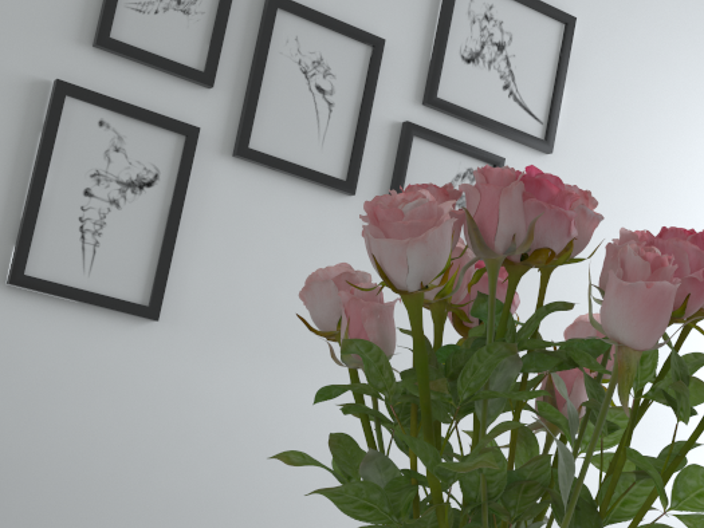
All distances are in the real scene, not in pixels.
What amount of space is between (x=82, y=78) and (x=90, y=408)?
49 centimetres

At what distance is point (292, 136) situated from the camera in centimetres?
193

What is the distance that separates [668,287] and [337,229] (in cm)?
130

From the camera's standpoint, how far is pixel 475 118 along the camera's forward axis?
6.95 feet

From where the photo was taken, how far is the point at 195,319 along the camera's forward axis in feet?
5.99

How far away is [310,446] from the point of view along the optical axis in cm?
192

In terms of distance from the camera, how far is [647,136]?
7.74ft

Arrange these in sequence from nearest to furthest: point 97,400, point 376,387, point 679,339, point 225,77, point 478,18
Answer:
point 376,387 → point 679,339 → point 97,400 → point 225,77 → point 478,18

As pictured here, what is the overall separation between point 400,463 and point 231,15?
79cm

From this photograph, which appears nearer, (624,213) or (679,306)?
(679,306)

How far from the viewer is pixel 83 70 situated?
176cm

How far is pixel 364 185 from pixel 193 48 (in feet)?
1.21

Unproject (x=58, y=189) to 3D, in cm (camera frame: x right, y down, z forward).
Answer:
(-43, -11, 171)

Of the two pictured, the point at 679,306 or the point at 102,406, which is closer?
the point at 679,306

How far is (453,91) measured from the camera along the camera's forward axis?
82.8 inches

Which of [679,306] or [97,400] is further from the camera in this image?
[97,400]

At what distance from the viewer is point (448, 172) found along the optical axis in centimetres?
209

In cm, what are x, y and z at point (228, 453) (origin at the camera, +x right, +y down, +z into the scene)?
(-19, 30, 184)

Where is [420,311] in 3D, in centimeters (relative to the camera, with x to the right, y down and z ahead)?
(4, 3, 69)

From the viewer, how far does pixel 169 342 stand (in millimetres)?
1802

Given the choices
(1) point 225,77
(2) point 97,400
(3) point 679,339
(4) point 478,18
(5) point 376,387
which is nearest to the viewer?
(5) point 376,387

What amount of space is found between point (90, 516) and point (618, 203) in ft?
3.87

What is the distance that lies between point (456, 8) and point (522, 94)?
0.66 feet
